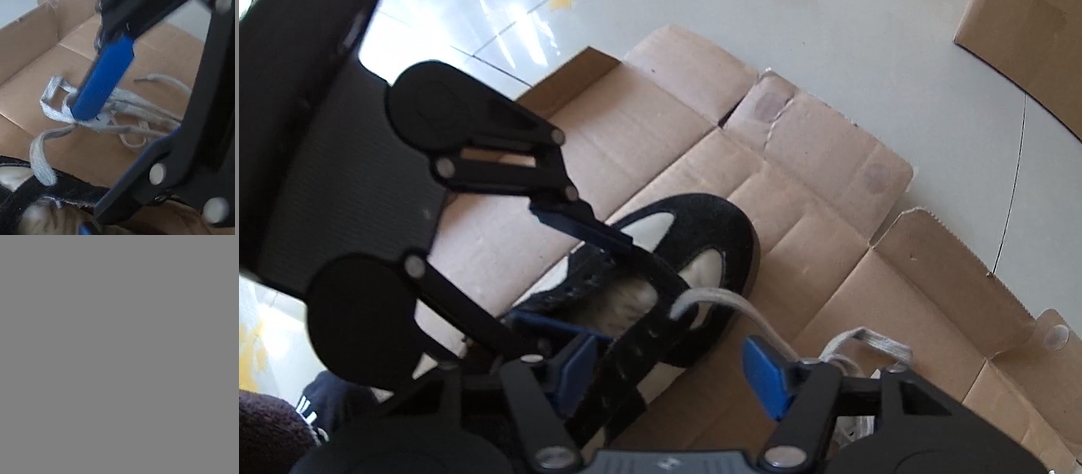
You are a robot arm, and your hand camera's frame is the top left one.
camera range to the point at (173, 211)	9.0 in
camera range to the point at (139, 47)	14.7 in
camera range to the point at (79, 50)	13.8 in
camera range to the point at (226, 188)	2.9 in
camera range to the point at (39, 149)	6.6 in
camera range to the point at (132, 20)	5.5 in
